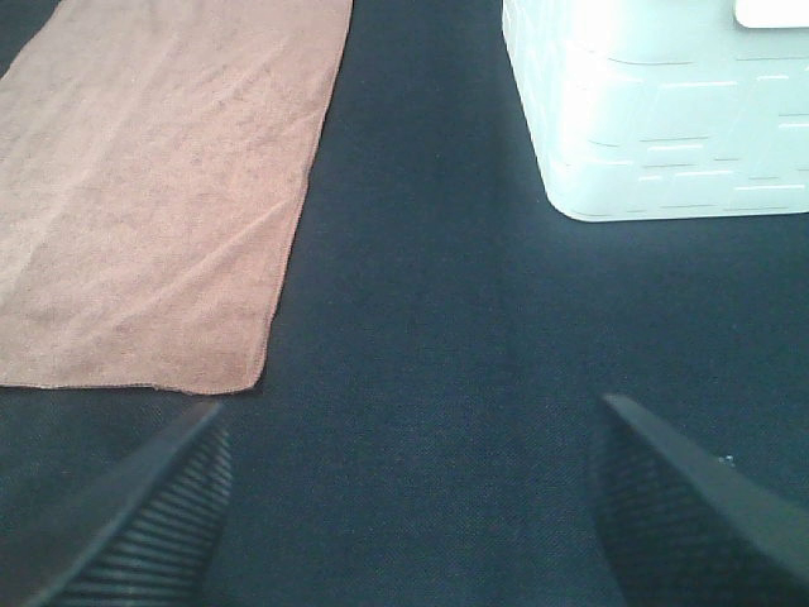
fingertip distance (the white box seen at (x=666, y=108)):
13.7 inches
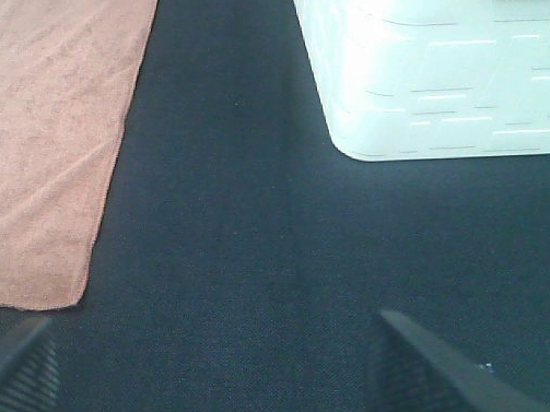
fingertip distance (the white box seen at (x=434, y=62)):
13.7 inches
